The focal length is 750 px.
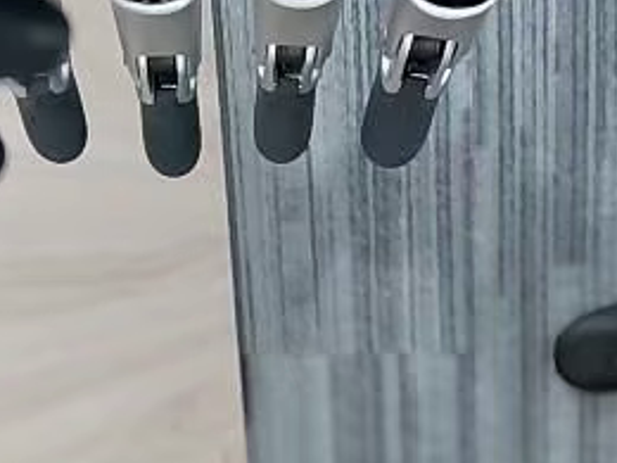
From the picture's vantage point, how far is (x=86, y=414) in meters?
0.408

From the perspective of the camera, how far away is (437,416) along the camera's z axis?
67.0 centimetres

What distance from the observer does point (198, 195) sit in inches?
23.68

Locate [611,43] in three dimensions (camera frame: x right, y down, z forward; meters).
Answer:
(0.210, -0.131, 0.620)

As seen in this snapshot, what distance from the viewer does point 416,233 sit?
65.8 cm

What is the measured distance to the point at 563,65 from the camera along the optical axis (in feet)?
2.058

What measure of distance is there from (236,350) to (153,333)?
0.187 m

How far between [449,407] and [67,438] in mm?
378

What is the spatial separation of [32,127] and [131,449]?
347 millimetres

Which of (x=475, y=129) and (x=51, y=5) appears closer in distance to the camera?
(x=51, y=5)

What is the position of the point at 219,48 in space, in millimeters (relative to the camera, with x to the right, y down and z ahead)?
(-80, -159, 672)

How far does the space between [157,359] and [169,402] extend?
38 millimetres

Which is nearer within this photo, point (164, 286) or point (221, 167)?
point (164, 286)

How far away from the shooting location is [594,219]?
24.91 inches

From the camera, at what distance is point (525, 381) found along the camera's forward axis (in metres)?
0.653

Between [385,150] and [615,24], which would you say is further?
[615,24]

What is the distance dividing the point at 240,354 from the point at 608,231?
1.019 feet

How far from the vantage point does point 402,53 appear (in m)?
0.152

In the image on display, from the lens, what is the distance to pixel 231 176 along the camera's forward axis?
68.5cm

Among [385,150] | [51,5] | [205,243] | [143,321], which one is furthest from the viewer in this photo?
[205,243]

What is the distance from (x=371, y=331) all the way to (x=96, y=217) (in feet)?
1.026

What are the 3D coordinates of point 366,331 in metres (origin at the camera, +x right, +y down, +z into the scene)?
(0.049, 0.088, 0.675)

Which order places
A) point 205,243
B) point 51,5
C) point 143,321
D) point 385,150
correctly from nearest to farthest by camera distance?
point 51,5 < point 385,150 < point 143,321 < point 205,243
